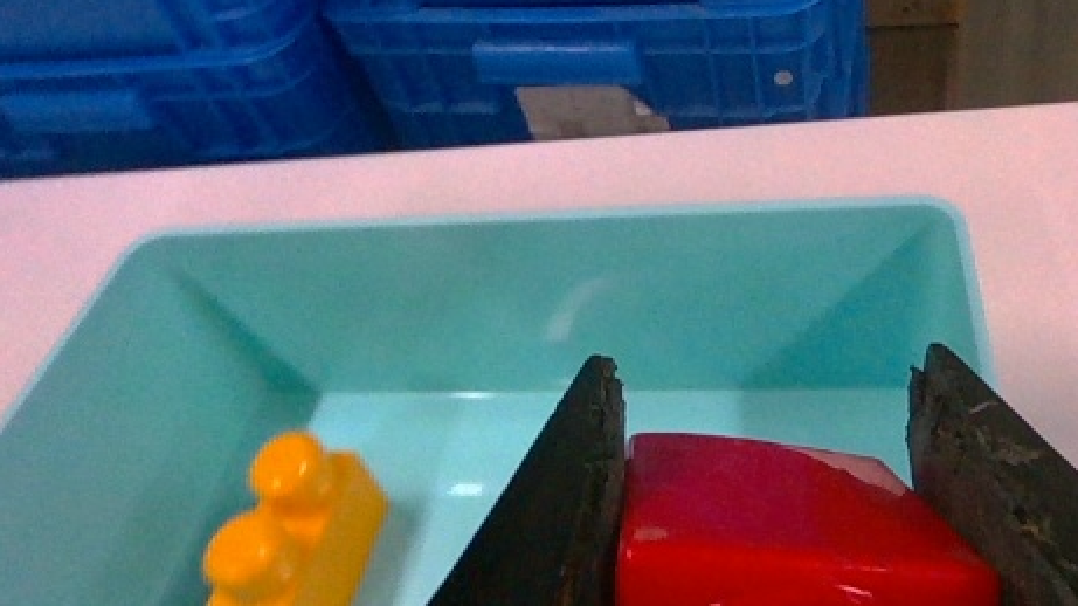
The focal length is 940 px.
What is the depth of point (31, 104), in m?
0.608
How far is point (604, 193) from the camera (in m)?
0.511
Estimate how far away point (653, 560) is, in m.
0.077
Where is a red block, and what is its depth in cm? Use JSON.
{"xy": [798, 579], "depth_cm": 7.7}
